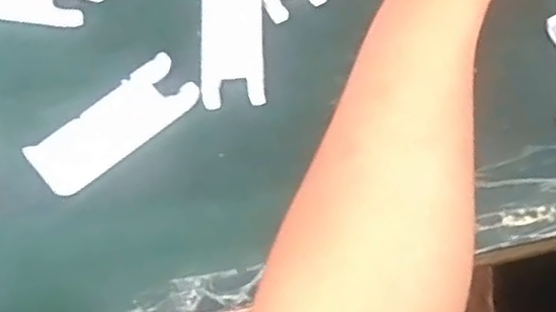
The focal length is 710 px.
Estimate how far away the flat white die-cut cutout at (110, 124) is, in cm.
44.8
